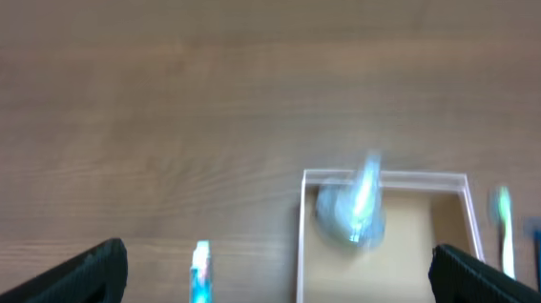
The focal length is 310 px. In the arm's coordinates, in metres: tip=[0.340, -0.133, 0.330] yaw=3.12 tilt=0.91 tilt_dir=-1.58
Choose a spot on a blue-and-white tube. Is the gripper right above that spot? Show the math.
Blue-and-white tube: pixel (199, 282)
Where the gripper would land: (283, 284)
Error right in the picture: about -0.110 m
Error up in the picture: about 0.001 m
Picture right, in the arm's axes = (cos(yaw), sin(yaw)) = (cos(3.12), sin(3.12)) = (-1.000, 0.022)
Picture up, in the arm's axes = (-sin(yaw), cos(yaw)) = (-0.022, -1.000)
Move = error right * picture right + error up * picture up = -0.110 * (-1.000, 0.022) + 0.001 * (-0.022, -1.000) = (0.110, -0.003) m
New position = tip + move = (0.340, -0.133) + (0.110, -0.003) = (0.450, -0.136) m
Length of the move = sqrt(0.110^2 + (-0.003)^2) = 0.110 m
Lined up (within 0.02 m)? 0.110 >= 0.02, so no
